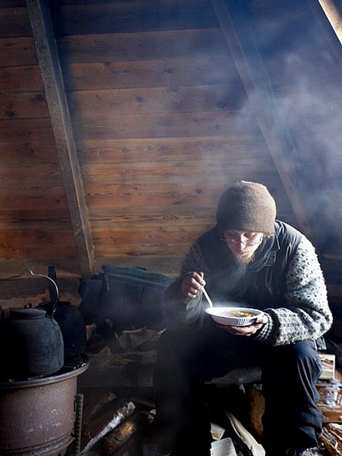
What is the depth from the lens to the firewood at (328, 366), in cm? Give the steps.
Edges: (326, 353), (327, 380)
Real size parallel to the image plane ≈ 12.6 cm
Apparent size = sqrt((327 - 326)^2 + (380 - 353)^2) = 27 px
Focal length ≈ 510 px
Distance = focal length * real size / apparent size = 510 * 12.6 / 27 = 238.0 cm
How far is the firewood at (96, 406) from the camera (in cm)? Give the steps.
Edges: (83, 424), (115, 395)
Real size parallel to the image plane ≈ 21.8 cm
Apparent size = sqrt((115 - 83)^2 + (424 - 395)^2) = 43 px
Distance = focal length * real size / apparent size = 510 * 21.8 / 43 = 258.6 cm
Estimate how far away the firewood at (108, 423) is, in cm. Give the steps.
Edges: (81, 449), (132, 401)
Real size parallel to the image plane ≈ 32.8 cm
Apparent size = sqrt((132 - 81)^2 + (449 - 401)^2) = 70 px
Distance = focal length * real size / apparent size = 510 * 32.8 / 70 = 239.0 cm
